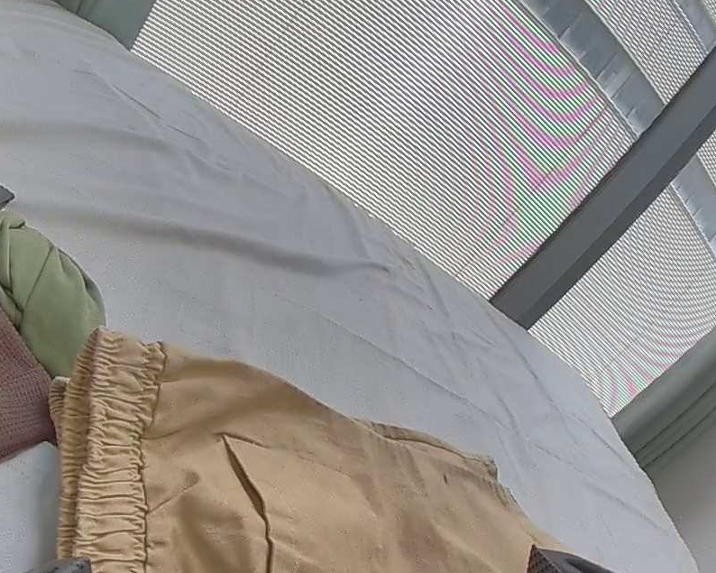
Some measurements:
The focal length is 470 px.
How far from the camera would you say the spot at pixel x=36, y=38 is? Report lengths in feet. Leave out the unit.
2.0
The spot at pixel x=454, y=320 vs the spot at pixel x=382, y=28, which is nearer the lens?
spot at pixel x=454, y=320
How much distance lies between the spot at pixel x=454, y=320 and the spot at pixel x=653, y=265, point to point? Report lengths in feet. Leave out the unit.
3.2
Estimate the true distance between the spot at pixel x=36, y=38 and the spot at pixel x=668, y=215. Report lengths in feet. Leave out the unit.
5.6
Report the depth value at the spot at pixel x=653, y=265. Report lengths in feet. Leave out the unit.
4.8
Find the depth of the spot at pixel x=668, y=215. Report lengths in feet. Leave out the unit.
4.6
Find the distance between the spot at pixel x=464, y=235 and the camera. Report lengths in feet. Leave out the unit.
4.6
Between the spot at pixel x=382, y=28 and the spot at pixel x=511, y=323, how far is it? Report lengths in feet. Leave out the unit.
2.9
